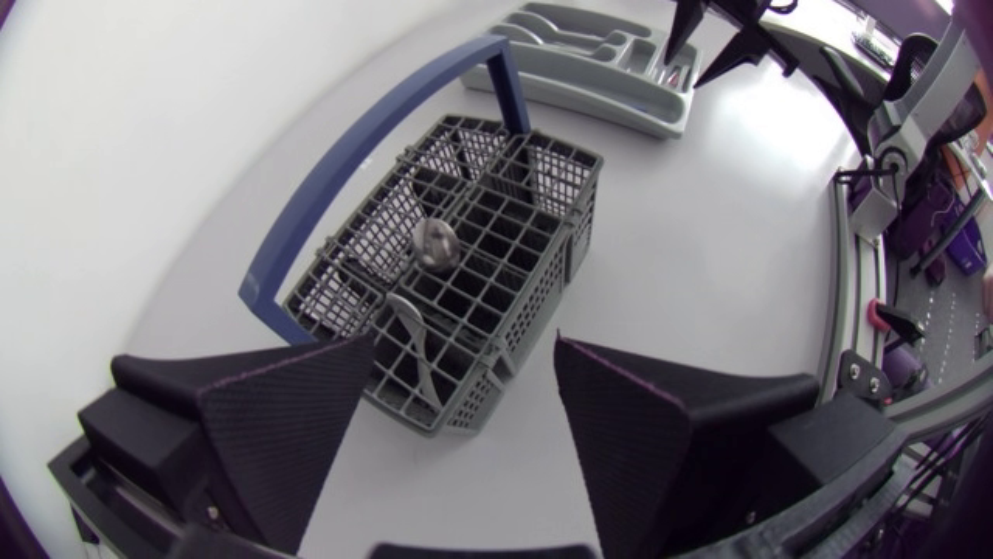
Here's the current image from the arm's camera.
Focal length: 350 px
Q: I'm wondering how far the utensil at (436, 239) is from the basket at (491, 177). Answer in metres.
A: 0.069 m
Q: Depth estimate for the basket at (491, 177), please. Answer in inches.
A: 9.8 in
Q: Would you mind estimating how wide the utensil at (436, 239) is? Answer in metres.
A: 0.028 m
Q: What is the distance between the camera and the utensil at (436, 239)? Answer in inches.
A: 8.3 in
